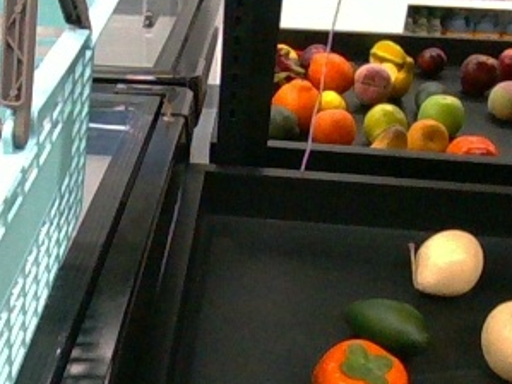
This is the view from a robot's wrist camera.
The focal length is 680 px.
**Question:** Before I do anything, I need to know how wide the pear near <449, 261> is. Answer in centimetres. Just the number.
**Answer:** 8.1

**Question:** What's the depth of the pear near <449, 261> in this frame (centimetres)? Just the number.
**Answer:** 79.6

